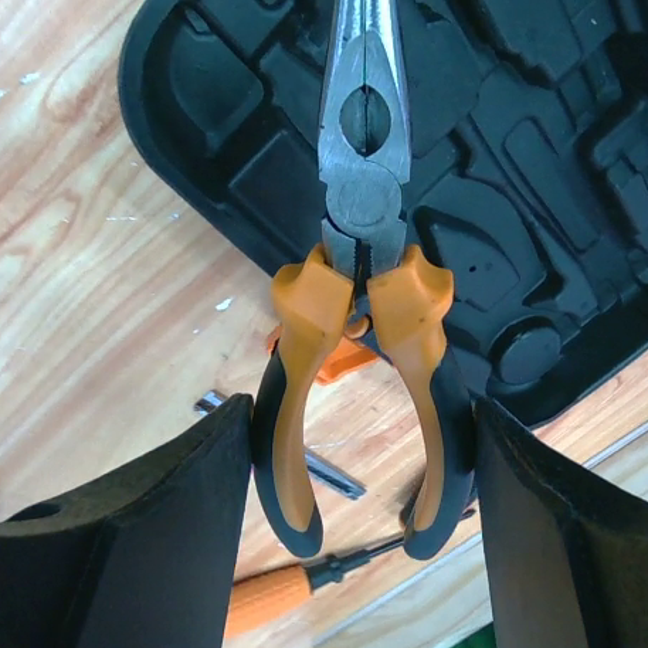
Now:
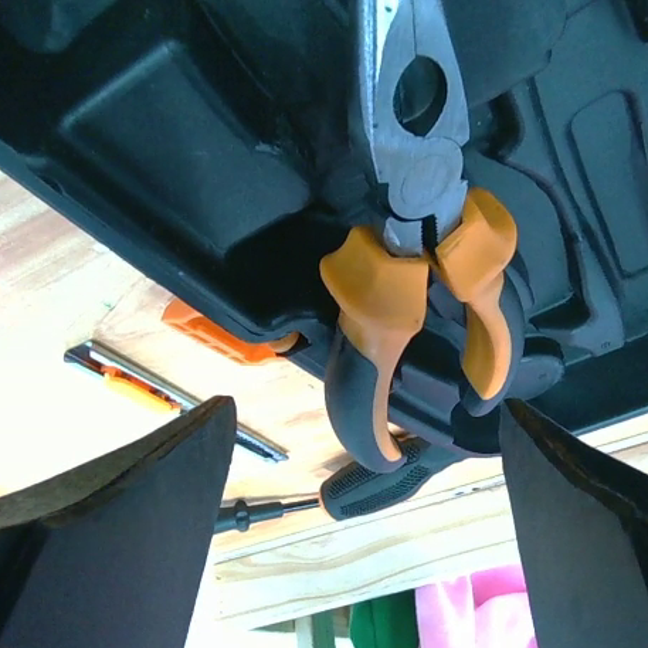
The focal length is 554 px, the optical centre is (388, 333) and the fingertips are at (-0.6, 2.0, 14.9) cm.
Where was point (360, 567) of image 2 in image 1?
[450, 607]
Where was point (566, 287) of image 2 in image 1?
[540, 267]
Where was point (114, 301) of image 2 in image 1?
[228, 351]
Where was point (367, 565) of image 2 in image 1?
[456, 602]
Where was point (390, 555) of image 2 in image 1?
[473, 587]
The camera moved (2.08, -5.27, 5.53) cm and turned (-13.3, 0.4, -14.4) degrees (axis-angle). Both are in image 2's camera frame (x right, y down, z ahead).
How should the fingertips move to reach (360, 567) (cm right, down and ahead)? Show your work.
Same point in image 1: (450, 607)
Lens distortion: small
Without the rotation = (450, 607) rotated by (13.3, -0.4, 14.4) degrees = (392, 468)
Shift in y = 468 - 567 = -99 px
Pixels from centre = 468 - 333 = 135 px
Depth = (focal length * move down - pixels from centre * move ahead) / shift = (554 * (-5.27) - 135 * 5.53) / (-99) = (-2919.58 - 746.55) / (-99) = -3666.13 / (-99) = 37.0 cm
Right of the camera = (x - centre x) * depth / focal length = (360 - 388) * 37.0 / 554 = -1.9 cm
Down from the camera = (y - centre y) * depth / focal length = (567 - 333) * 37.0 / 554 = 15.6 cm
Offset = (right, down, depth) - fingertips = (-1.9, 15.6, 37.0) - (-0.6, 2.0, 14.9) = (-1.3, 13.6, 22.1) cm
Would the fingertips close on that exact spot? no
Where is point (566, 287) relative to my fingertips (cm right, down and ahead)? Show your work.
Same point in image 1: (540, 267)
Lens distortion: small
Without the rotation = (540, 267) rotated by (13.3, -0.4, 14.4) degrees = (572, 175)
Shift in y = 175 - 287 = -112 px
Pixels from centre = 175 - 333 = -158 px
Depth = (focal length * move down - pixels from centre * move ahead) / shift = (554 * (-5.27) - (-158) * 5.53) / (-112) = (-2919.58 - (-873.74)) / (-112) = -2045.84 / (-112) = 18.3 cm
Right of the camera = (x - centre x) * depth / focal length = (566 - 388) * 18.3 / 554 = 5.9 cm
Down from the camera = (y - centre y) * depth / focal length = (287 - 333) * 18.3 / 554 = -1.5 cm
Offset = (right, down, depth) - fingertips = (5.9, -1.5, 18.3) - (-0.6, 2.0, 14.9) = (6.5, -3.5, 3.4) cm
Would the fingertips close on that exact spot? no
